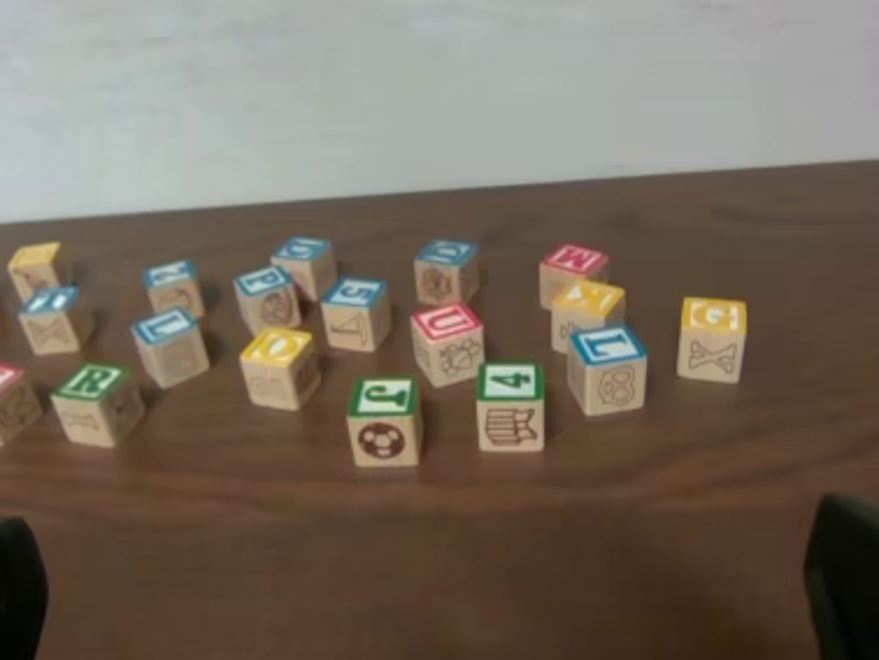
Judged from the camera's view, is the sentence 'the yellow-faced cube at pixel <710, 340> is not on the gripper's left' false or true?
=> true
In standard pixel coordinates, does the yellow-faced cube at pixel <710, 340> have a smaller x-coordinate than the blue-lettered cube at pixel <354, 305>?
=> no
